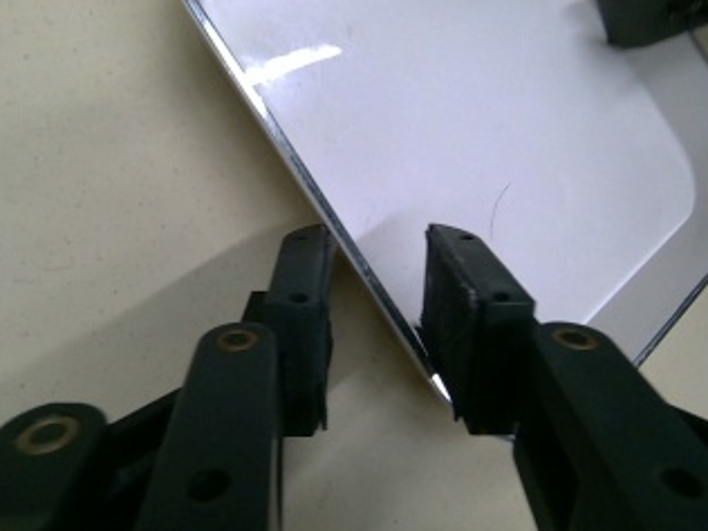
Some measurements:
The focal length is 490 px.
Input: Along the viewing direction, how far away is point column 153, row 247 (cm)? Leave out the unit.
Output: 10.0
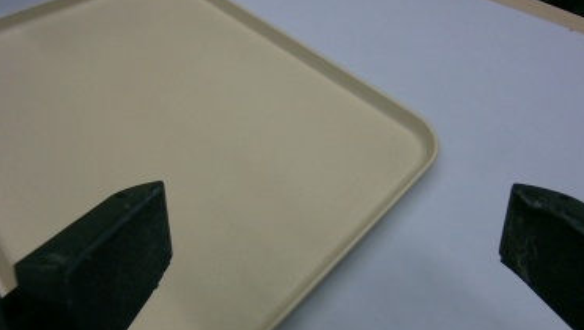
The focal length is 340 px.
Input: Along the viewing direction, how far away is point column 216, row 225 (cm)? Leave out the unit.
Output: 21.4
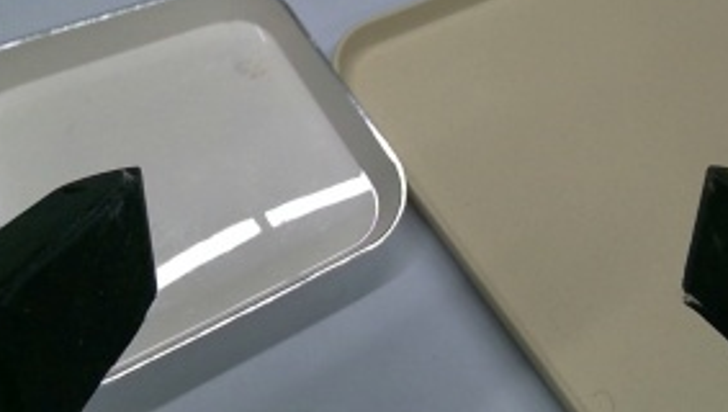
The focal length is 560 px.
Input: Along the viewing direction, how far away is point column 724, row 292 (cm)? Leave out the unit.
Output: 8.3
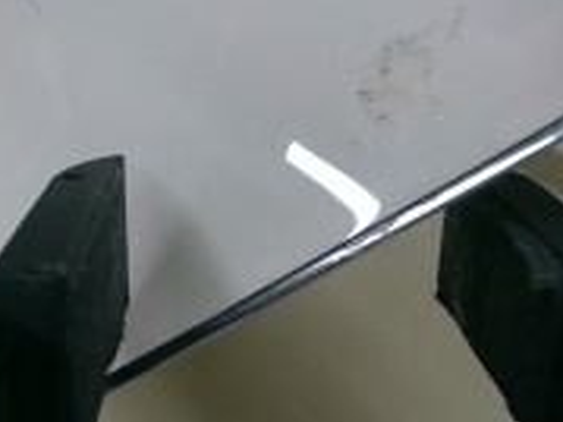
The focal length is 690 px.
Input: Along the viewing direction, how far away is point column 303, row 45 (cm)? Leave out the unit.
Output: 12.6
